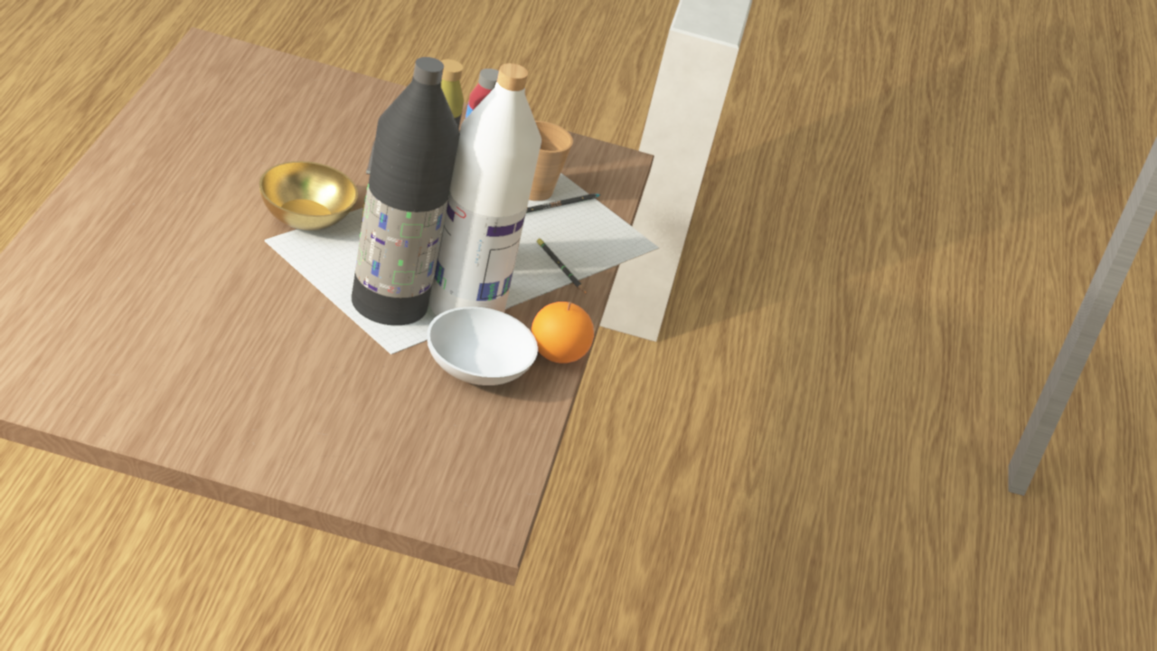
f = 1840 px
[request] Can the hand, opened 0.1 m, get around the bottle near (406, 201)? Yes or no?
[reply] Yes
